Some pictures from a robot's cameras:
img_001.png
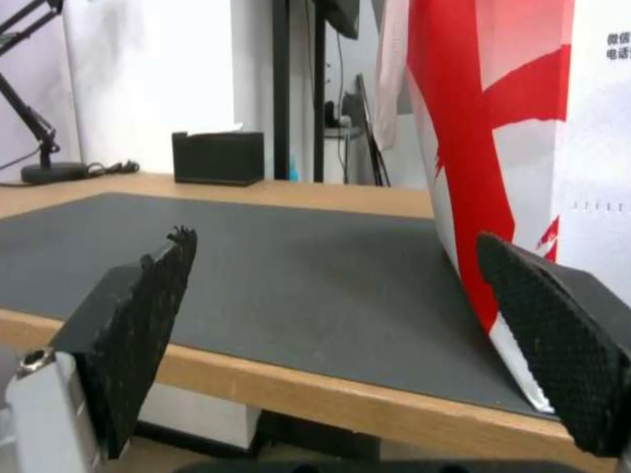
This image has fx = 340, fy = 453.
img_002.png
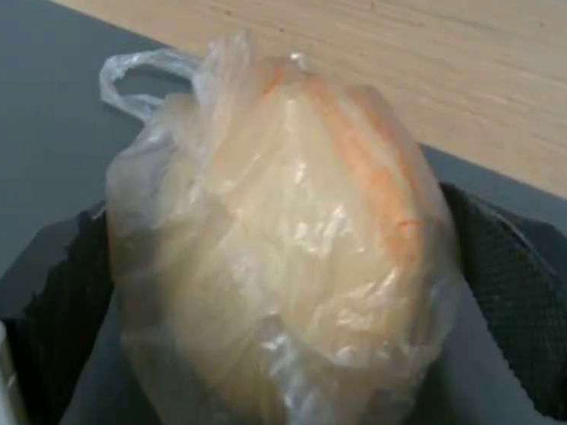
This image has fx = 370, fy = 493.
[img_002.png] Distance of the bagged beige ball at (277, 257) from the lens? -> approximately 84 mm
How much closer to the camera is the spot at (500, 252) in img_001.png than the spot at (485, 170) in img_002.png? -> 68 mm
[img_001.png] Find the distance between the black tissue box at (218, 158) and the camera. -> approximately 821 mm
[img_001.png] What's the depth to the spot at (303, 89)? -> approximately 1382 mm
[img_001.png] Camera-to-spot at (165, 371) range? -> approximately 281 mm
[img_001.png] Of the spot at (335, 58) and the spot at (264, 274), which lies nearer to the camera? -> the spot at (264, 274)
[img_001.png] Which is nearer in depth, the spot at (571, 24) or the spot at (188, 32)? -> the spot at (571, 24)
